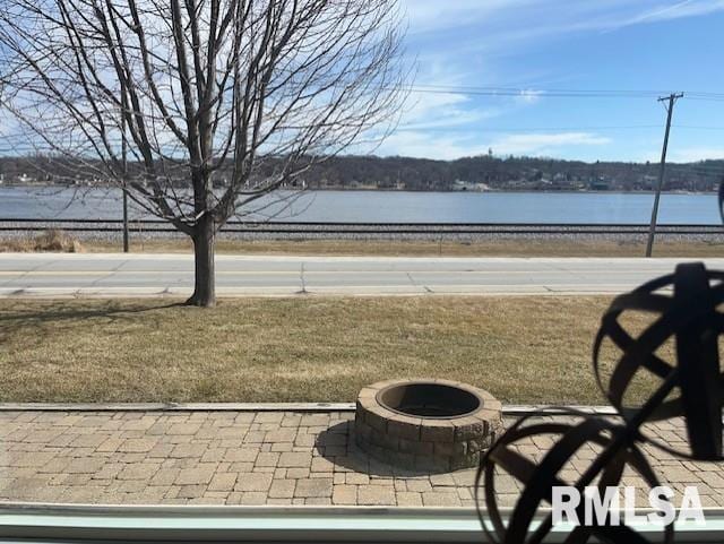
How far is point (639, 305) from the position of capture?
740 millimetres

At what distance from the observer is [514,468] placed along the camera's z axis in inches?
33.9

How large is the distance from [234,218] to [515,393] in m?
5.33

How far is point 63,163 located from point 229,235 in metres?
18.4

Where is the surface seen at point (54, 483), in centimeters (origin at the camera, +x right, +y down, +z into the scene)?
(-164, 113, 327)

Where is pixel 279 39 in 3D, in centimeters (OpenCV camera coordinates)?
(-92, -262, 689)

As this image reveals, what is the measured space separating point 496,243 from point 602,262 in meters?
6.97

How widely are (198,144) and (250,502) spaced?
17.8ft

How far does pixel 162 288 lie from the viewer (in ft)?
35.2

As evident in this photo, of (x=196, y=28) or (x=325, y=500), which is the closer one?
(x=325, y=500)

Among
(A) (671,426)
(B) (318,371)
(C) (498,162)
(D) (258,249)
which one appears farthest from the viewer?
(C) (498,162)

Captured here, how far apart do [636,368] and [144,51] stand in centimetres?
714

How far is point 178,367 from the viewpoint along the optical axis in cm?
568

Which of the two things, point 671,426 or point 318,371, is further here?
point 318,371

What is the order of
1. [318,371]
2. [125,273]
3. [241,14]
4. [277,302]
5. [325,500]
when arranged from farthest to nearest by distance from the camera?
[125,273] > [277,302] > [241,14] > [318,371] > [325,500]

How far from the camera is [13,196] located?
817cm

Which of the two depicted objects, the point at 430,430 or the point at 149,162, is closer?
the point at 430,430

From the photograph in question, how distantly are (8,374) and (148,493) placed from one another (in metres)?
2.98

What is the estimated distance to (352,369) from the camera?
223 inches

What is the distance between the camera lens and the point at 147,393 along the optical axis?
4945 millimetres

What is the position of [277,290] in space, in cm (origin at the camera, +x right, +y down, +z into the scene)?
(-148, 32, 1077)

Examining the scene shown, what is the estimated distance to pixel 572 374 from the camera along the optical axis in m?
5.57

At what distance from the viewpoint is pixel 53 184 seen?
7133 millimetres
